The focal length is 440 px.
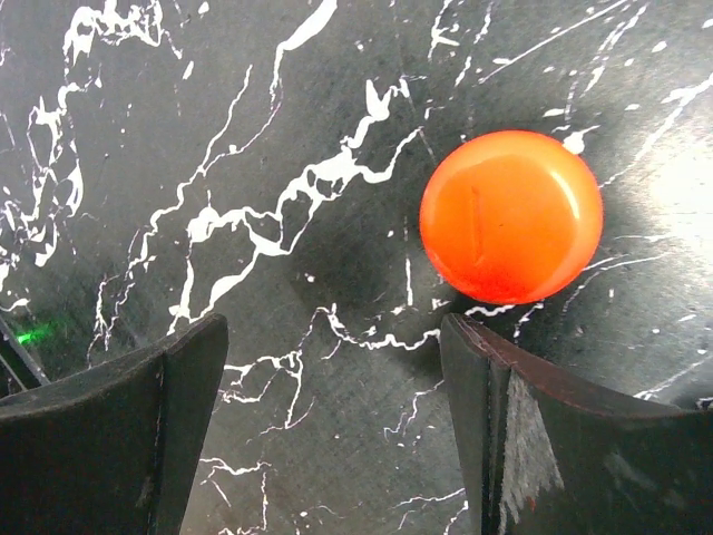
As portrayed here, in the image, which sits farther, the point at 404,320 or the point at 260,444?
the point at 260,444

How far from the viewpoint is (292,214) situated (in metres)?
0.172

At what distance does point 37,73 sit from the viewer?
21.8 centimetres

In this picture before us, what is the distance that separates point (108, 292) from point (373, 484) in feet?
0.557

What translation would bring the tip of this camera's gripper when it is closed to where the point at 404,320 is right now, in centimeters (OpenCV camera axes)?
(2.6, 0.1, 1.2)

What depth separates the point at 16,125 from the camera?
0.776ft

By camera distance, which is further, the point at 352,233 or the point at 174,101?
the point at 174,101

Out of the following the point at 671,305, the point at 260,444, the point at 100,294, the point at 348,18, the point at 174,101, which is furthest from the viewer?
the point at 100,294

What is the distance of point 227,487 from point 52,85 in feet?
0.733

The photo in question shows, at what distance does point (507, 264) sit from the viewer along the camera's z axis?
0.120 m

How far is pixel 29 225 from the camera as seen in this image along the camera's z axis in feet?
0.833

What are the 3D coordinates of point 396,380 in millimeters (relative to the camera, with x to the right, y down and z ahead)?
(15, 42, 169)

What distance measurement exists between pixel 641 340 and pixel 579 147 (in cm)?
6.0

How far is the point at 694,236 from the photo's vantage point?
11.7 centimetres

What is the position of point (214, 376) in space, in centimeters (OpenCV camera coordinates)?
(-4.3, 3.2, 13.3)

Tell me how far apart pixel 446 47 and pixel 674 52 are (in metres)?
0.060

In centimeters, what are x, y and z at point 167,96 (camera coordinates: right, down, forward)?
(-8.1, -7.5, 18.5)

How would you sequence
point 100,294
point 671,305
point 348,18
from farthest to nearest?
point 100,294 → point 348,18 → point 671,305

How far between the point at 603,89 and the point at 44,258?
28.9 cm

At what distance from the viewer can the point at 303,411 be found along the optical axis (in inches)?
7.63

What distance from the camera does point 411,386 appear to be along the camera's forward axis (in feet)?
0.547

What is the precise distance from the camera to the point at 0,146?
0.811 ft

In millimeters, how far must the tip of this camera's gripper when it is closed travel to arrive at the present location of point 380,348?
29

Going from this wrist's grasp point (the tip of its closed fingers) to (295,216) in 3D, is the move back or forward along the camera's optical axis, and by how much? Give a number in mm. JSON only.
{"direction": "forward", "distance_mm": 22}

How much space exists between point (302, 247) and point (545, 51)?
0.105 metres

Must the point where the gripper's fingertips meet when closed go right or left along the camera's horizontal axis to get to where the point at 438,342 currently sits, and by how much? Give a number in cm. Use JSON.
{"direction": "right", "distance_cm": 3.7}

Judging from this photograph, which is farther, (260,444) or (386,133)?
(260,444)
